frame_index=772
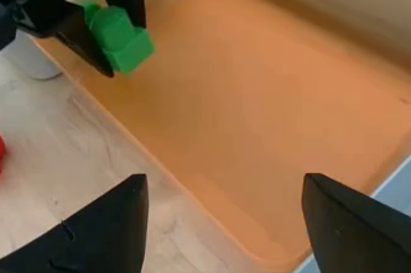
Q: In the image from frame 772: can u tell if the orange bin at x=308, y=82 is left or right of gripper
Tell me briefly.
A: Going by the photo, right.
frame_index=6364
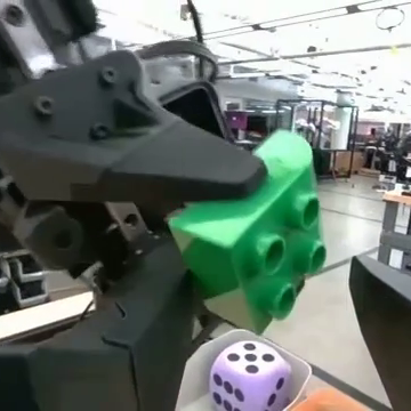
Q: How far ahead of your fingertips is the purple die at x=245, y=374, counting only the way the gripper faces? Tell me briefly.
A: Approximately 25.6 centimeters.
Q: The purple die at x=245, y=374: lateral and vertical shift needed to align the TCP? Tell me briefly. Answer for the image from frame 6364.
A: About 0.1 centimeters left and 29.7 centimeters down.
